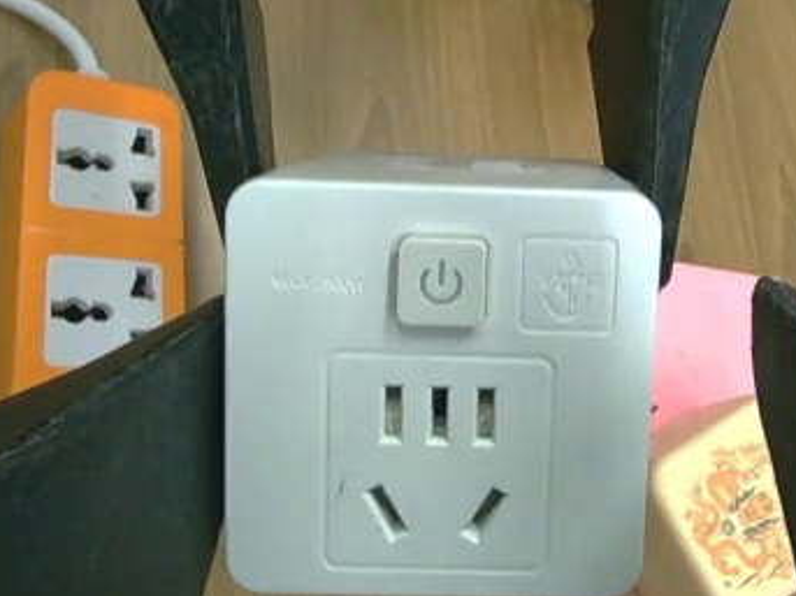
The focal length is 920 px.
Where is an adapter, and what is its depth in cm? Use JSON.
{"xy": [442, 316], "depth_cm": 12.2}
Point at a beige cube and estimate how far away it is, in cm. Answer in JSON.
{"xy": [720, 564], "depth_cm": 27.2}
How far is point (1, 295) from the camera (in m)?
0.270
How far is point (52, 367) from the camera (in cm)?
25.6
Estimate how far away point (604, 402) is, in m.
0.125
